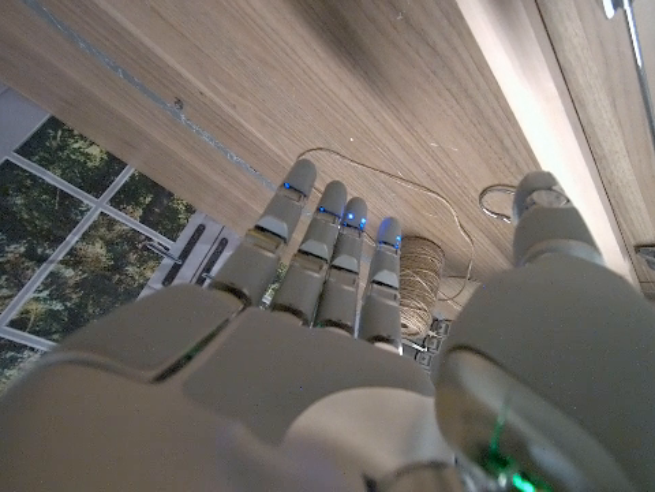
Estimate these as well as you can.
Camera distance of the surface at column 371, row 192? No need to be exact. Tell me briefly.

The surface at column 371, row 192 sits 35 cm from the camera.

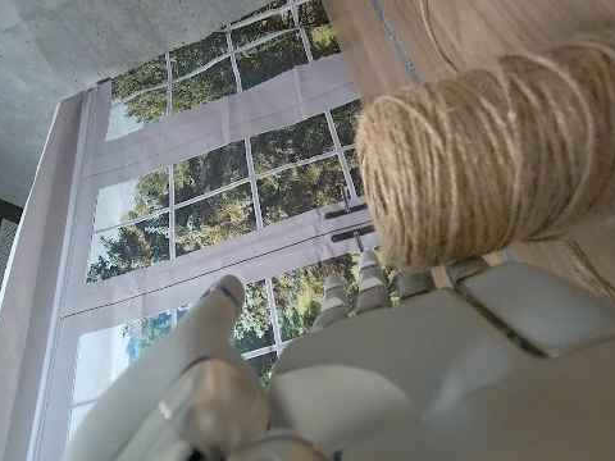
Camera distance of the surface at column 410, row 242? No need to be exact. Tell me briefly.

The surface at column 410, row 242 sits 10 cm from the camera.

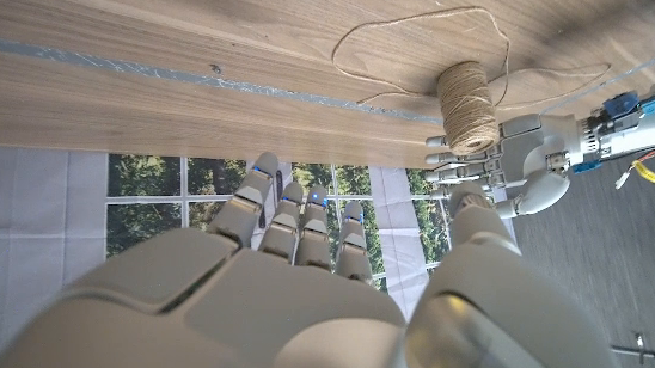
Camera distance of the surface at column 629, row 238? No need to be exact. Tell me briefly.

The surface at column 629, row 238 sits 132 cm from the camera.

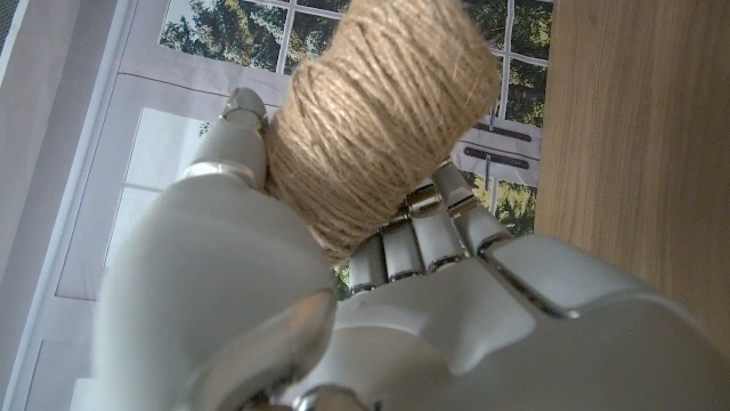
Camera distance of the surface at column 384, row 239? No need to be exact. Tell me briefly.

The surface at column 384, row 239 sits 11 cm from the camera.

